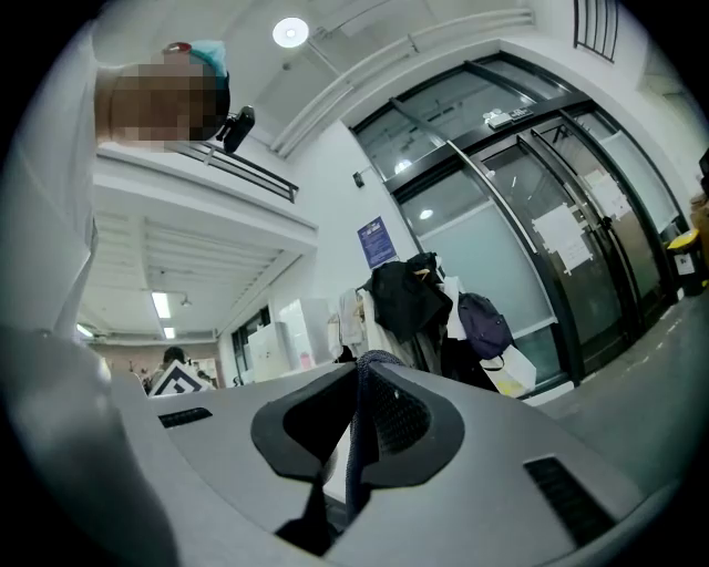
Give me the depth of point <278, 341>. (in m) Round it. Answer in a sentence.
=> In camera coordinates, point <278, 341> has a depth of 1.64 m.
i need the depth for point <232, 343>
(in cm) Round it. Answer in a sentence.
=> The distance between the lens and point <232, 343> is 420 cm.
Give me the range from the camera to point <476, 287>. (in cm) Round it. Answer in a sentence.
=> The z-distance from the camera to point <476, 287> is 135 cm.
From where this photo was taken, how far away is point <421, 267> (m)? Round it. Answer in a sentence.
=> From the lens, point <421, 267> is about 1.01 m away.
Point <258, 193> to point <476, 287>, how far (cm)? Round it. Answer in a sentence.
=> A string stretched from point <258, 193> to point <476, 287> would measure 233 cm.
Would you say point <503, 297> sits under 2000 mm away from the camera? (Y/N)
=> Y.
